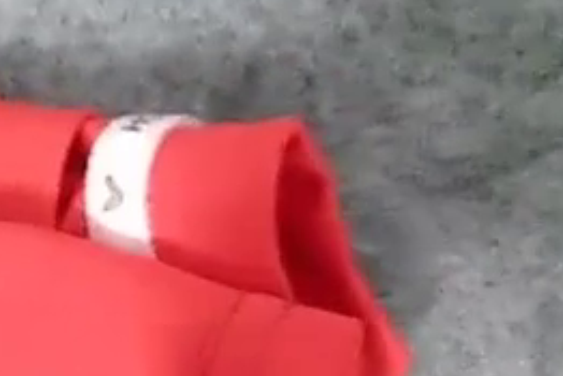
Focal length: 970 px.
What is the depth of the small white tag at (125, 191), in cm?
15.0
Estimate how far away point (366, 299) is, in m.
0.156
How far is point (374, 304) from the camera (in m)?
0.157
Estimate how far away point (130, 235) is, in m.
0.150
